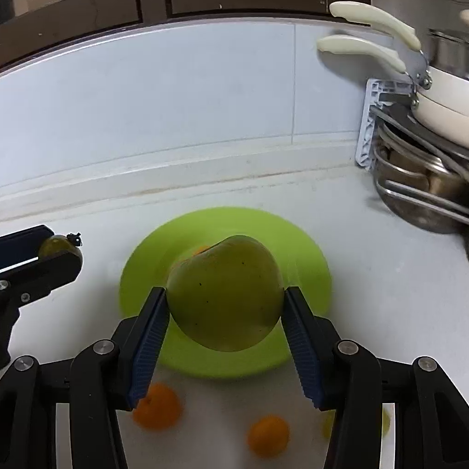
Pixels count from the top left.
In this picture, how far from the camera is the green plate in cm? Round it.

Maybe 30 cm.

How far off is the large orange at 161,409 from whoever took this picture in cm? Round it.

Approximately 17 cm.

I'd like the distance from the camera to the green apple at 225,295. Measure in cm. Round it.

The green apple at 225,295 sits about 10 cm away.

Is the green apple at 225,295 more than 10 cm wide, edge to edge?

No.

